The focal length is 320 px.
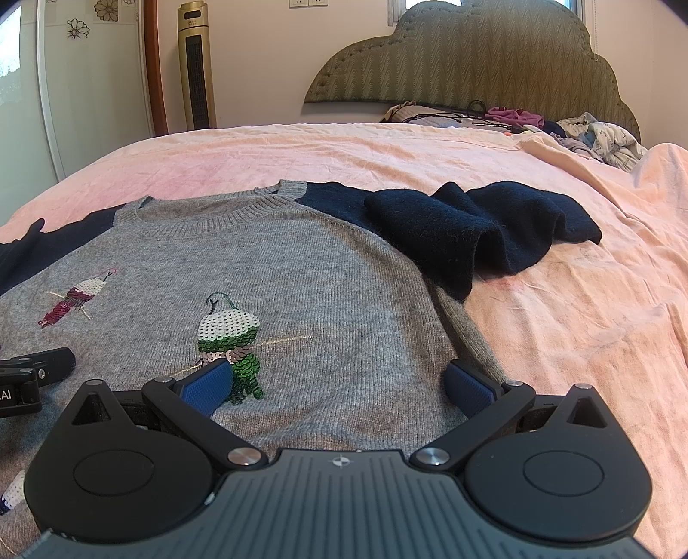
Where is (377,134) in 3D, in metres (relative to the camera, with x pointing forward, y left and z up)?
(0.590, -0.077, 0.303)

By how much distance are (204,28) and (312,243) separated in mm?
1367

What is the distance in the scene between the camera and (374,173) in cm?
38.6

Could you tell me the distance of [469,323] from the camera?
155 mm

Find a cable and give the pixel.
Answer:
(428, 115)

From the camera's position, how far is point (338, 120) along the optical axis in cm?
137.8

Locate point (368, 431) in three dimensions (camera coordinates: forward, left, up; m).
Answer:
(0.115, -0.011, -0.056)

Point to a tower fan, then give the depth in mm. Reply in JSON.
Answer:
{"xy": [197, 69], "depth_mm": 1006}

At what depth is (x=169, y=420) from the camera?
0.224ft

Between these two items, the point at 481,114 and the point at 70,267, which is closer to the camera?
the point at 70,267

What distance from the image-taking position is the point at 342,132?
0.621 m

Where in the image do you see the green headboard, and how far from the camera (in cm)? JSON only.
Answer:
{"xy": [473, 56], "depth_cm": 111.8}

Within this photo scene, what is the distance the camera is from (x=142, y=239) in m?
0.233

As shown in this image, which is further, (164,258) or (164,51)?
(164,51)

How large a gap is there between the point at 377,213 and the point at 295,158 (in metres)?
0.261

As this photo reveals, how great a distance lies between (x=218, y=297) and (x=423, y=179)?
0.924 ft

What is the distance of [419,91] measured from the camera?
4.107ft

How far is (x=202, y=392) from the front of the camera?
103 millimetres

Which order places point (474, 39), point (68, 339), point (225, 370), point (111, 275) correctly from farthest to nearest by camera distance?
point (474, 39) > point (111, 275) > point (68, 339) > point (225, 370)

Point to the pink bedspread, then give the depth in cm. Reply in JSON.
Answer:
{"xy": [559, 301], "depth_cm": 18.1}

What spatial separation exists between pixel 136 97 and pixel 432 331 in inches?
65.74
